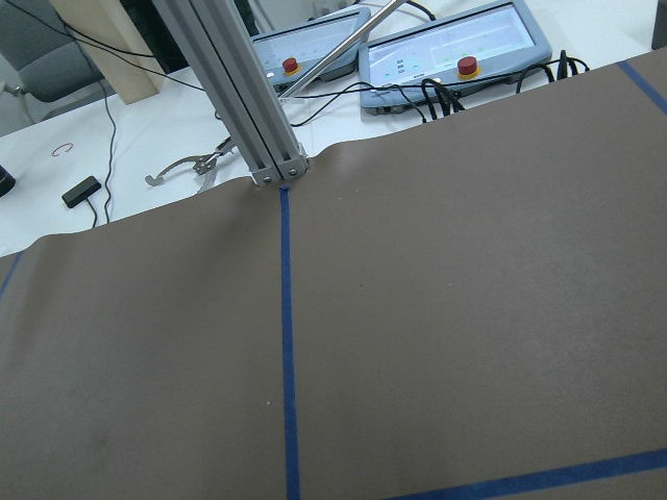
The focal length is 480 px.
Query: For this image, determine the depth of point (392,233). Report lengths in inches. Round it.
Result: Around 19 inches.
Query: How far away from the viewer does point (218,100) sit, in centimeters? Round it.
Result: Around 49 centimeters.
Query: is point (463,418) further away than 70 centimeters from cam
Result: No.
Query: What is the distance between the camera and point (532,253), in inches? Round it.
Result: Around 16 inches.
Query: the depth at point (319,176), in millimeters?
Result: Around 565 millimeters.
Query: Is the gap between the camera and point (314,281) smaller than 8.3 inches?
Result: No.
